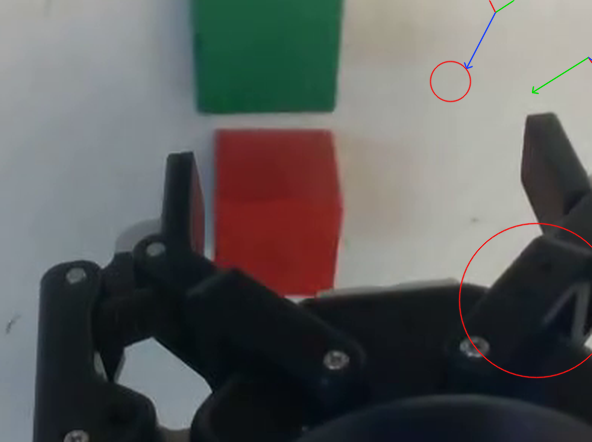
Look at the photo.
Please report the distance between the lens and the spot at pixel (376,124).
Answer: 0.385 m
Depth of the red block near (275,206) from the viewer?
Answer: 0.346 m
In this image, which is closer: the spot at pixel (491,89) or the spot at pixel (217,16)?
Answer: the spot at pixel (217,16)
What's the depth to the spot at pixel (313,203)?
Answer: 0.346 m
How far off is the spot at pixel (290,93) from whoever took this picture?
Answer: 0.315 m
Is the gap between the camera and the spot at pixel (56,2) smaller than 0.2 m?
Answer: nope
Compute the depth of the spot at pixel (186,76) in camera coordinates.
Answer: 0.365 m
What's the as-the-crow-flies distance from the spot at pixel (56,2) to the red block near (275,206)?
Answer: 0.110 m
